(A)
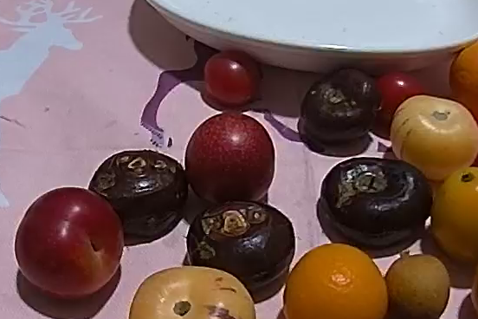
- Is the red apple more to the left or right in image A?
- Left.
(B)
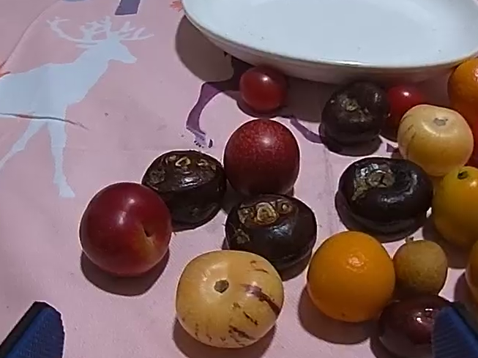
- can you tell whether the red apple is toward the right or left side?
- Left.
